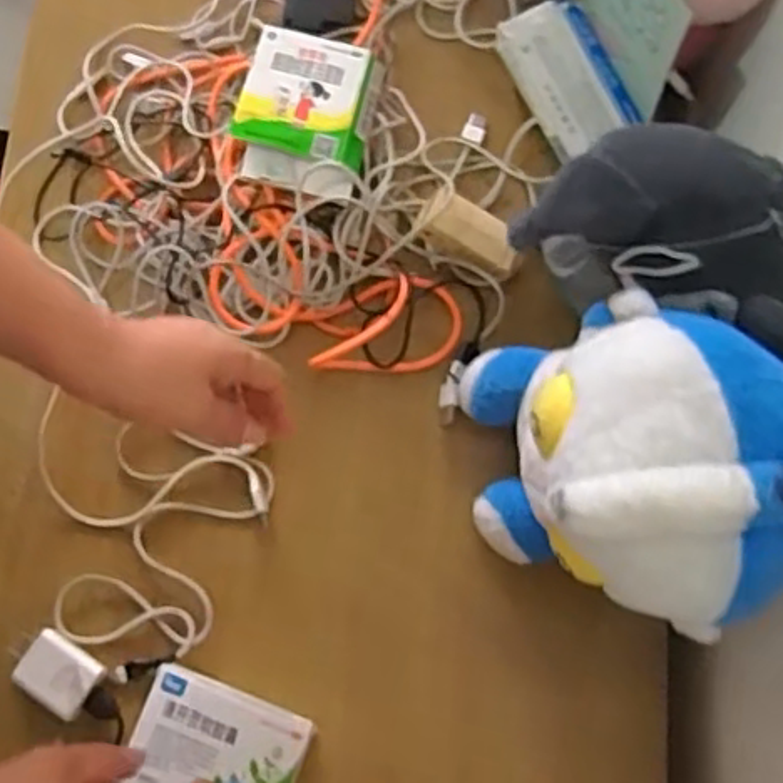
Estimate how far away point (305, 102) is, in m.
0.653
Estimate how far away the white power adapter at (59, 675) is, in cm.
59.8
